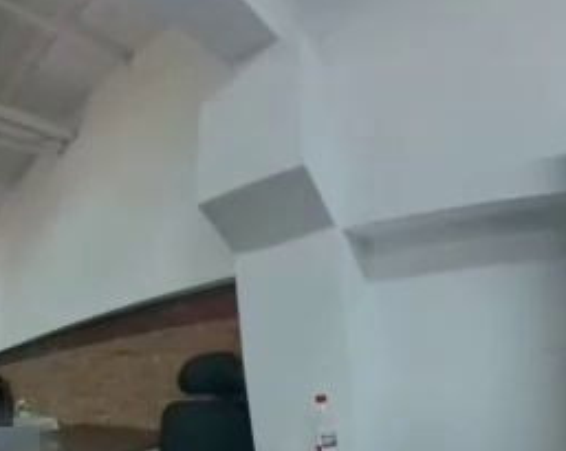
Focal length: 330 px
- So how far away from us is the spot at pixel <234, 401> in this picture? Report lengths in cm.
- 121.9 centimeters
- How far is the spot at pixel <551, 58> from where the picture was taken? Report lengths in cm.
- 78.8 centimeters
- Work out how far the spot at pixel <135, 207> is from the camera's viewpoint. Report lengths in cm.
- 173.8 centimeters
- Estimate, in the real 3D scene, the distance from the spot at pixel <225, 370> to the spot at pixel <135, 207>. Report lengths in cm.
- 94.4 centimeters
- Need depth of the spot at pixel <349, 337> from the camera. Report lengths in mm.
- 875 millimeters
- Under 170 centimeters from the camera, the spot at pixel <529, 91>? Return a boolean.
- True
